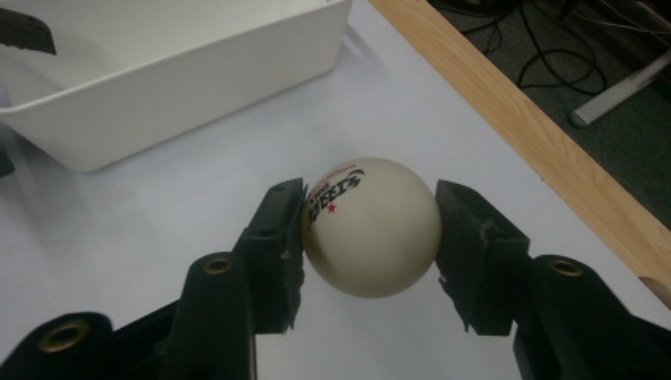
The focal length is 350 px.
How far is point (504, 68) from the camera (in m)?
1.317
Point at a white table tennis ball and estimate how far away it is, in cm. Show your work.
Location: (371, 216)
Endpoints: (303, 228), (440, 228)
Apparent span = 440 - 303 = 137 px
True span: about 3.7 cm
Depth = focal length * true span / apparent span = 350 * 3.7 / 137 = 9.5 cm
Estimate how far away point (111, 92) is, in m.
0.226
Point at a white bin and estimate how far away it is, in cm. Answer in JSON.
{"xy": [162, 64], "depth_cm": 23.1}
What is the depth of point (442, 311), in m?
0.281
